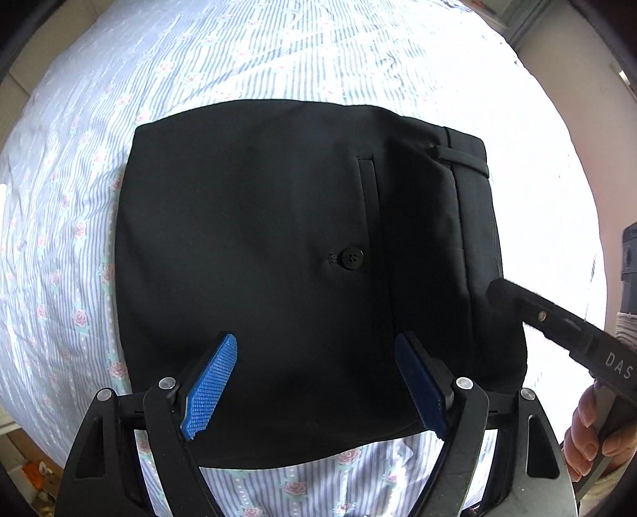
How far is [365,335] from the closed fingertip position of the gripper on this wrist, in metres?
0.030

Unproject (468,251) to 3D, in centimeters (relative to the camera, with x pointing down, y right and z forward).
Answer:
(-0.9, 8.5, 11.7)

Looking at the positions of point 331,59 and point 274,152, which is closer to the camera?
point 274,152

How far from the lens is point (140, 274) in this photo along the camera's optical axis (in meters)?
0.128

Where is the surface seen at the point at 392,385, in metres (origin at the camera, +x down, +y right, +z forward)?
(0.071, 0.046, 0.131)

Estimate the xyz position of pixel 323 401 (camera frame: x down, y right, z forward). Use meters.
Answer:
(0.080, 0.004, 0.131)

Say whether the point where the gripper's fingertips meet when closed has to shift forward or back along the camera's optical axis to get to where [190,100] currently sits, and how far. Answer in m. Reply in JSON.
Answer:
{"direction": "forward", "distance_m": 0.049}

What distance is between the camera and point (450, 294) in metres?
0.117

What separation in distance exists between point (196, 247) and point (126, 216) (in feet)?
0.212

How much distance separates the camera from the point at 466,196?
12.3 centimetres

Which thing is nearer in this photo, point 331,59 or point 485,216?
point 485,216

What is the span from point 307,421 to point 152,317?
0.379ft

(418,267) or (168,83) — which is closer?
(418,267)

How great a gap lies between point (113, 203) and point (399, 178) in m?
0.242

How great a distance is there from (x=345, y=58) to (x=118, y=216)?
280mm

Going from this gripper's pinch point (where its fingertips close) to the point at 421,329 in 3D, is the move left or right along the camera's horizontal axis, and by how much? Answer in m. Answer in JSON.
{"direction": "right", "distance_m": 0.060}

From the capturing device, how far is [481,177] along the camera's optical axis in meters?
0.128

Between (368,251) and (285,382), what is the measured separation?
0.091 m

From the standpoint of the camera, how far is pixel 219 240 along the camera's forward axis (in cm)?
13.4

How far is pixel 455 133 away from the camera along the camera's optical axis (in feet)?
0.413

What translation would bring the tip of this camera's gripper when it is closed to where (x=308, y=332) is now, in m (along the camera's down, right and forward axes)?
(0.001, -0.004, 0.003)

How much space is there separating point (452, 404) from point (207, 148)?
0.189 m

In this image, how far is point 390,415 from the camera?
128 mm

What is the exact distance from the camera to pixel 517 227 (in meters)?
0.186

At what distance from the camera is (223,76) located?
0.614ft
